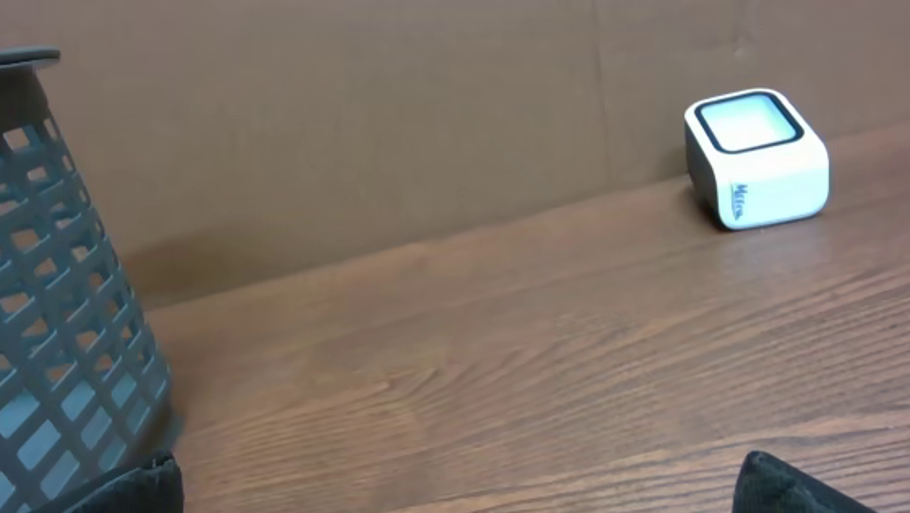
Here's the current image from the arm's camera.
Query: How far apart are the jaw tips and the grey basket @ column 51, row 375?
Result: About 30.9 centimetres from the grey basket.
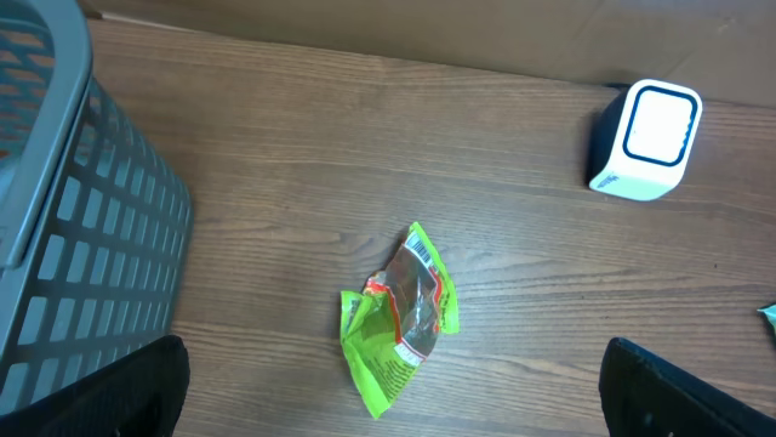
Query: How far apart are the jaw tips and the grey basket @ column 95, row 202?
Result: About 27.7 centimetres from the grey basket.
